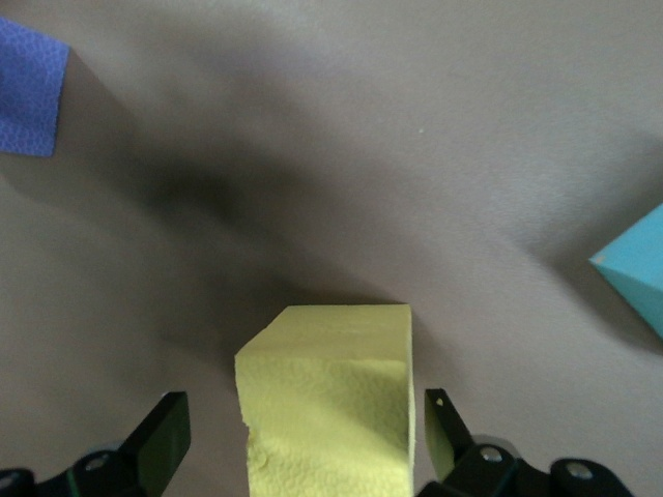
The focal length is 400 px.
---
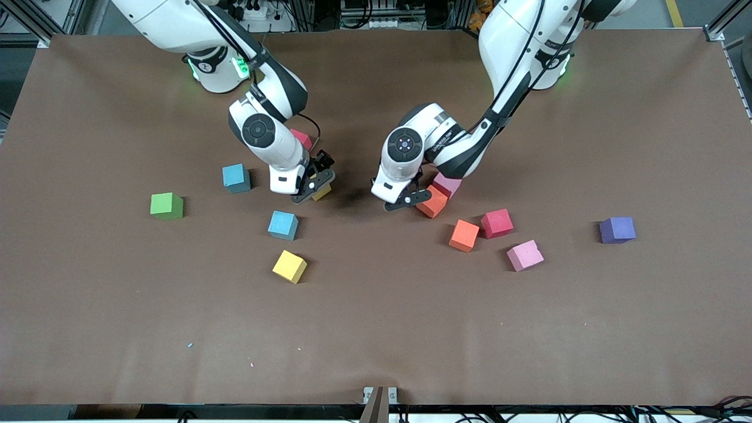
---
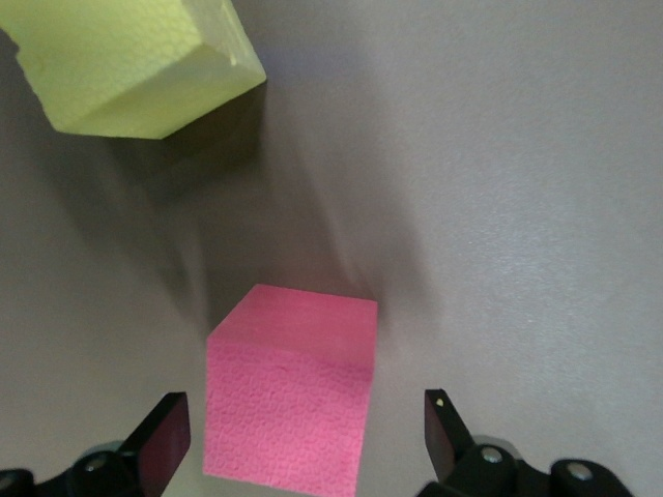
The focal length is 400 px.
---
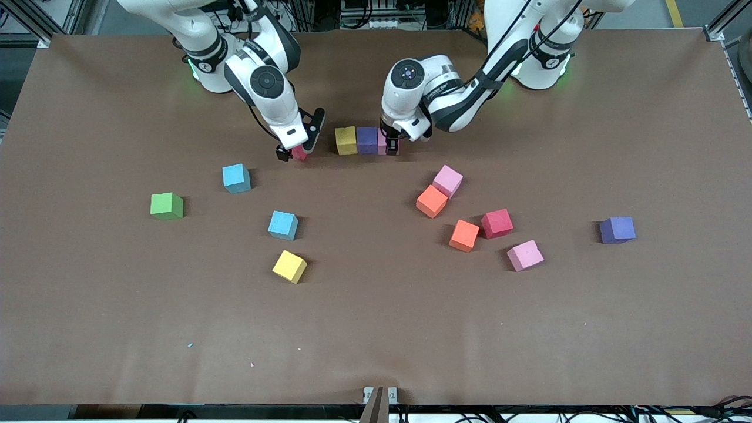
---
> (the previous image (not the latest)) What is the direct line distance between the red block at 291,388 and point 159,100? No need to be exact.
About 11 centimetres, straight-line.
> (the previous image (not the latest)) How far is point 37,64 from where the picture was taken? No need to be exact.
12 centimetres or so.
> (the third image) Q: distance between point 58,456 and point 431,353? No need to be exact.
My estimate is 23 centimetres.
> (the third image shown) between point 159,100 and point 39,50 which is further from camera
Probably point 159,100.
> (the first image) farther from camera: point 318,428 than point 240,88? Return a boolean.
false
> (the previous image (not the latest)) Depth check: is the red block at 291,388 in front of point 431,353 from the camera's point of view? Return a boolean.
true
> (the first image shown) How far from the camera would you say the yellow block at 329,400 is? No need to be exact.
12 centimetres or so.
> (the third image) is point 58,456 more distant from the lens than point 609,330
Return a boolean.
true
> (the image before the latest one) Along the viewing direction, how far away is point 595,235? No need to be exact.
17 centimetres or so.
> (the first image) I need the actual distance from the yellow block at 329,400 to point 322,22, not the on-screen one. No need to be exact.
I'd say 15 centimetres.
